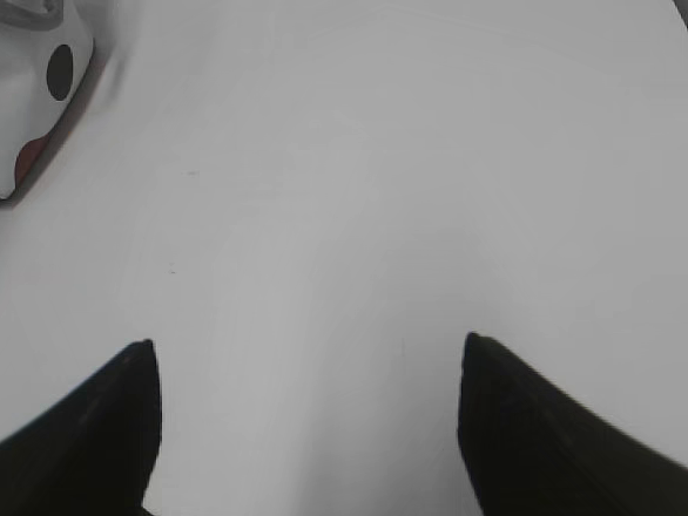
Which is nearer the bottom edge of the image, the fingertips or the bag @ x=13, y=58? the fingertips
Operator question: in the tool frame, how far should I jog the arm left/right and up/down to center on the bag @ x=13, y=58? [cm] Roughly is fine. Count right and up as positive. [-21, 3]
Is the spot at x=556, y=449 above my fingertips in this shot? no
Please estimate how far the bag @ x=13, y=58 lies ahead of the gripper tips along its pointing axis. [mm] 360
